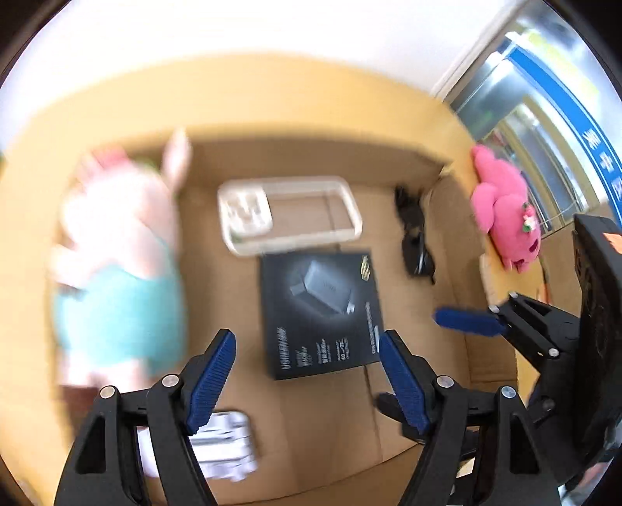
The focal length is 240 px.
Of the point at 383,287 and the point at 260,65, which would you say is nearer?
the point at 383,287

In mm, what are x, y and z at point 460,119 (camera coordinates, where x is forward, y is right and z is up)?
(637, 582, 561)

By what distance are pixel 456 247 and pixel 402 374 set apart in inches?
10.04

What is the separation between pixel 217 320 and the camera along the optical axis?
19.6 cm

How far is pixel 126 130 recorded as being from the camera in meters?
0.240

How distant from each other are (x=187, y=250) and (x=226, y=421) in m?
0.157

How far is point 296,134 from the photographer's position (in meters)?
0.215

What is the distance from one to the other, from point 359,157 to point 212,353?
0.259 meters

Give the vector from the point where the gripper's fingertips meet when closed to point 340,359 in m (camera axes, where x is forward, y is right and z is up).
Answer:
(0.055, 0.027, -0.042)

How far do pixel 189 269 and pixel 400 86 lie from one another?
30.04 inches

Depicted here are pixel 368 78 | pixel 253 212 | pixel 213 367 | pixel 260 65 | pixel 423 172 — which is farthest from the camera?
pixel 368 78

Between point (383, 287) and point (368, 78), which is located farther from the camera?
point (368, 78)

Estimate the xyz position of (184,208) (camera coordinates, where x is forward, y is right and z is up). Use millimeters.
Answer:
(220, -130, 61)

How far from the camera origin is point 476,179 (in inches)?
17.58

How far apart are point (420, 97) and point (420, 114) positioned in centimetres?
14.8

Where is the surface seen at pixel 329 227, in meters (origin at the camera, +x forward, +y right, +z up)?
(0.264, 0.024, 0.044)

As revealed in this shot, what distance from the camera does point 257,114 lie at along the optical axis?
31.2 cm

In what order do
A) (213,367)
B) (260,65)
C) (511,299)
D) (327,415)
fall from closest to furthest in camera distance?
(213,367)
(511,299)
(327,415)
(260,65)

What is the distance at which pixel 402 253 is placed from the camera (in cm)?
27.7

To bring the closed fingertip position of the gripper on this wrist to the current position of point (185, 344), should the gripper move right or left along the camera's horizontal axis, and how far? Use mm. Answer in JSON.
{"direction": "left", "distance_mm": 106}

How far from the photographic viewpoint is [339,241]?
0.261 meters

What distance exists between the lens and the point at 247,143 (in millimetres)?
213

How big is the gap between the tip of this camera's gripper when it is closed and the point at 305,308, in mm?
59

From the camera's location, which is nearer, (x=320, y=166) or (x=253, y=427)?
(x=253, y=427)

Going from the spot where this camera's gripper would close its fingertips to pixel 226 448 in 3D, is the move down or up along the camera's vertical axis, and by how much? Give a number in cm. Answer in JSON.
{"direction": "down", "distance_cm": 11.4}

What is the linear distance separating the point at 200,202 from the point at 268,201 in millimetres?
75

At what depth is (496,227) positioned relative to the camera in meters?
0.335
